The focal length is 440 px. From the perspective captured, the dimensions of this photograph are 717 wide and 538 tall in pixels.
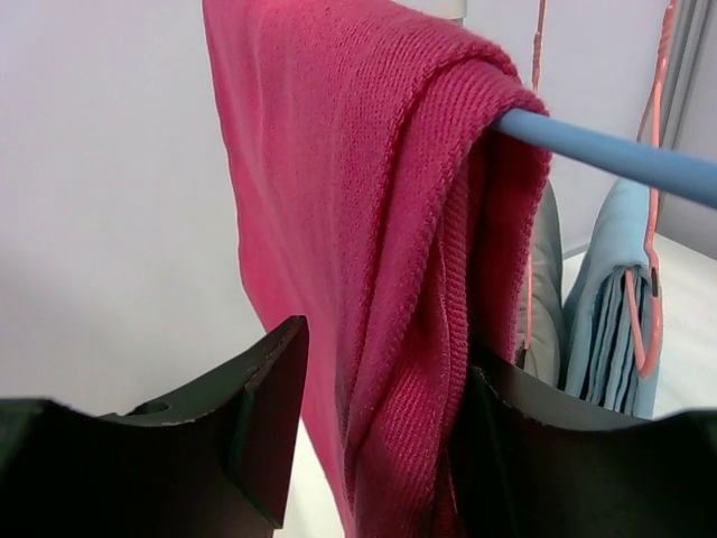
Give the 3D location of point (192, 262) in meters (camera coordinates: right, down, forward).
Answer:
(-0.212, -0.008, 0.538)

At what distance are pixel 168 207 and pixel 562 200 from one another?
0.62m

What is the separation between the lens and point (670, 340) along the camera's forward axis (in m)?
0.59

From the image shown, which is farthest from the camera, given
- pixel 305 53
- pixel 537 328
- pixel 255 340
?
pixel 255 340

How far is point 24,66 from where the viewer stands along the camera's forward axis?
392 millimetres

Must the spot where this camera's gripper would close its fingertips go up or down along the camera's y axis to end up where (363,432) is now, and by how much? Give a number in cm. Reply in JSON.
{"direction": "down", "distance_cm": 1.8}

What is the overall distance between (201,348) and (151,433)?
1.944ft

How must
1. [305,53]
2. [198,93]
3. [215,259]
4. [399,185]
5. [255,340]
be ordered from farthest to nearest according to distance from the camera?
[255,340] → [215,259] → [198,93] → [305,53] → [399,185]

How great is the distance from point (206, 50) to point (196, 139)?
3.55 inches

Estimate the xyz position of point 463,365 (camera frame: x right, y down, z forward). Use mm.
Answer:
(21, 21, 94)

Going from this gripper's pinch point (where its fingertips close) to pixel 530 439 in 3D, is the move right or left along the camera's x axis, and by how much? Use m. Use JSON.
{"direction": "right", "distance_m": 0.021}

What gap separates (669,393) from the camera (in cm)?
52.5

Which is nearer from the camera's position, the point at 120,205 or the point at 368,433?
the point at 368,433

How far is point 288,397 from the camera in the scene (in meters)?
0.12

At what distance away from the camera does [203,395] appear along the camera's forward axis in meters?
0.08

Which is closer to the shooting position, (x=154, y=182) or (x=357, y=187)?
(x=357, y=187)

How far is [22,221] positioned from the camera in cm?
44.8

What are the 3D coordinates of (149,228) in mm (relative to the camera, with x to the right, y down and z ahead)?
(-247, -48, 500)

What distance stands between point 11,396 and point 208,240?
308mm

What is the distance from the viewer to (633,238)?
13.37 inches

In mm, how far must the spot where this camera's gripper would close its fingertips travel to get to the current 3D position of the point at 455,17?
308

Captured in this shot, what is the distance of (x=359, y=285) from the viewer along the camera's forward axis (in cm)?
9.7

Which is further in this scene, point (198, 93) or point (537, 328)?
point (198, 93)

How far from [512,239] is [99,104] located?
47.0cm

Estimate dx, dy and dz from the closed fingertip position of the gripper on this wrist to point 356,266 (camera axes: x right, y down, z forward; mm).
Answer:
(-3, -20, -53)

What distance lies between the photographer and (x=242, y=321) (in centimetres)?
60.5
